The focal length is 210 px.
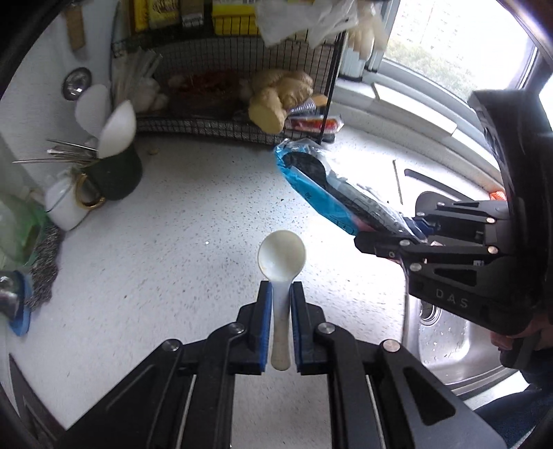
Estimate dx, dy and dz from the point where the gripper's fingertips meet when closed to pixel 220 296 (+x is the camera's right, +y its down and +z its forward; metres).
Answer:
(-0.063, 0.034, 0.080)

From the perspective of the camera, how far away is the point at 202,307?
203mm

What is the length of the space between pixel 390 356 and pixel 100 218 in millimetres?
368

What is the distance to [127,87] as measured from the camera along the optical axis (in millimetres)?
205

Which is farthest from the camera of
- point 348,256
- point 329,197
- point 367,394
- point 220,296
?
point 348,256

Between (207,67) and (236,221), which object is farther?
(207,67)

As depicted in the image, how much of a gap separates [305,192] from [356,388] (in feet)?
0.490

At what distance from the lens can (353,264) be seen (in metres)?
0.240

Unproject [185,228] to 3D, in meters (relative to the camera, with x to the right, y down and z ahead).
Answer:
(-0.117, -0.004, 0.244)

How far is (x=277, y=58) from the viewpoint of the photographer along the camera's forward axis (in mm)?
273

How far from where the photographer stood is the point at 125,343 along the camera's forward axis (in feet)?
0.553

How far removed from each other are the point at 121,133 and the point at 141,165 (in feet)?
0.438

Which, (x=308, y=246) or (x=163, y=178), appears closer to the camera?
(x=308, y=246)

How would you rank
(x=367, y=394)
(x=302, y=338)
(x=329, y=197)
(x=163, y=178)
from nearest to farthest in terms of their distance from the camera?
1. (x=367, y=394)
2. (x=302, y=338)
3. (x=329, y=197)
4. (x=163, y=178)

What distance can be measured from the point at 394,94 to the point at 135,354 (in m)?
0.607

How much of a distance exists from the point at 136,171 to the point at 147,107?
0.429 ft

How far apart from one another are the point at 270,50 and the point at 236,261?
0.344 meters

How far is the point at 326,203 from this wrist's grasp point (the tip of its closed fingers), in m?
0.076

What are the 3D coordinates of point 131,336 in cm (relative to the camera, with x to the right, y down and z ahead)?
(-16.9, 12.0, 17.4)

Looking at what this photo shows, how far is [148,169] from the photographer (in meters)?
0.286

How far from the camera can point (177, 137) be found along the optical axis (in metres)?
0.324

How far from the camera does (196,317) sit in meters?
0.197

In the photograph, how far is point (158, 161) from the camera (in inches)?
11.56

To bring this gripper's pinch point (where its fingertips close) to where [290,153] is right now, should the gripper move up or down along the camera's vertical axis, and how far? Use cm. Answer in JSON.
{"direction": "up", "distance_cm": 9.9}

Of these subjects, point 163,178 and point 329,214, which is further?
point 163,178

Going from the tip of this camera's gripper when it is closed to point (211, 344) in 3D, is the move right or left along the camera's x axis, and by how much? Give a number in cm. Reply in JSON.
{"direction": "left", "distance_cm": 2.4}

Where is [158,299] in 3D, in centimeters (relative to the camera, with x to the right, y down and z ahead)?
(-13.6, 7.6, 20.0)
